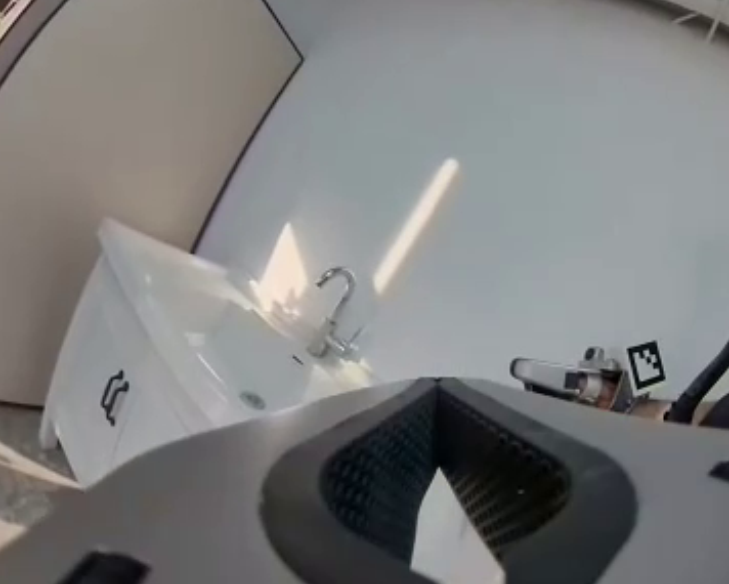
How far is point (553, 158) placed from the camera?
2.676ft

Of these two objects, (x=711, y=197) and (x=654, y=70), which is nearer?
(x=711, y=197)

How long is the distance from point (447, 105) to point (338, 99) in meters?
0.510

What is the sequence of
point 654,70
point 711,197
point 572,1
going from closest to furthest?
point 711,197
point 654,70
point 572,1

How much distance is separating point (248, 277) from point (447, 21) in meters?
1.483

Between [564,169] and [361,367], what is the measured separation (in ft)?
2.974

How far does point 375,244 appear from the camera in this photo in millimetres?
1013

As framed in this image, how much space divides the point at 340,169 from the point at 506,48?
2.937 ft

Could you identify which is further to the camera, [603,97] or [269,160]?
[269,160]

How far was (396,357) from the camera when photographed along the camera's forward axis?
0.923m

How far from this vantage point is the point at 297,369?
0.821m

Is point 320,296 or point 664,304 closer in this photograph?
point 664,304

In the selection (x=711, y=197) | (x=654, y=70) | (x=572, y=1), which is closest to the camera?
(x=711, y=197)

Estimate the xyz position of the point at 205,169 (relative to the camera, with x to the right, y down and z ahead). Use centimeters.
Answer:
(-70.7, -49.9, 124.4)

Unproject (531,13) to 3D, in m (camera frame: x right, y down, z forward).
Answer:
(0.732, -1.299, 0.930)

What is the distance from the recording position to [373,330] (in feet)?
3.163

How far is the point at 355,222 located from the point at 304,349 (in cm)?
44.9

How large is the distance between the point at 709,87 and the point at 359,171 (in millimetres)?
1515

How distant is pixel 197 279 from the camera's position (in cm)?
93.2

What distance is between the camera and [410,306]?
93.2 cm

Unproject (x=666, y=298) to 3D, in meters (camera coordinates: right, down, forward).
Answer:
(0.838, 0.060, 0.623)

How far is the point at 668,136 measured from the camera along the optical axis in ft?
2.123

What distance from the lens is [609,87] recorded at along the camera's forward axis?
75.4cm
